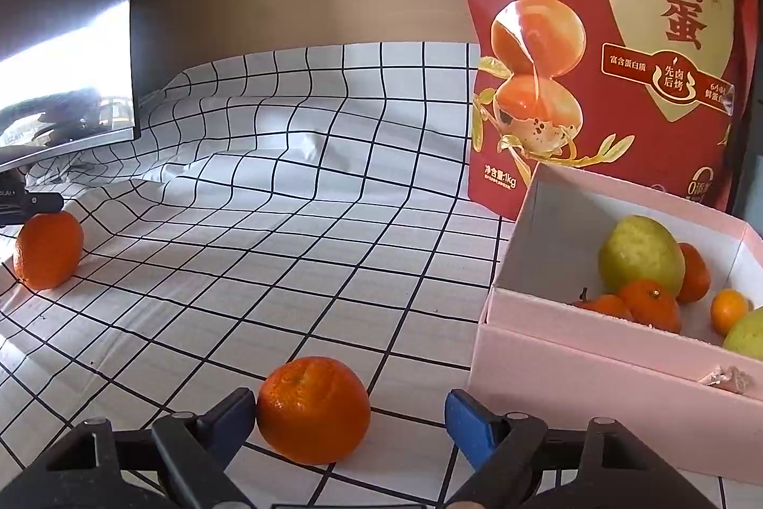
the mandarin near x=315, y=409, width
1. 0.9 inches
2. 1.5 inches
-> 2
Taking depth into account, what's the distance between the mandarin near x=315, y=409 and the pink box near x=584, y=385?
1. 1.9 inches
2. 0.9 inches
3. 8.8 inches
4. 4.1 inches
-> 4
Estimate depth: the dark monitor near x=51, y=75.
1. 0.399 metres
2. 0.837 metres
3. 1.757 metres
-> 1
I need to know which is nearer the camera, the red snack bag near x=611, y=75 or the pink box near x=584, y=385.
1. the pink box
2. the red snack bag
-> 1
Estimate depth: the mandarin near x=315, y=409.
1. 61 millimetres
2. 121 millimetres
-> 2
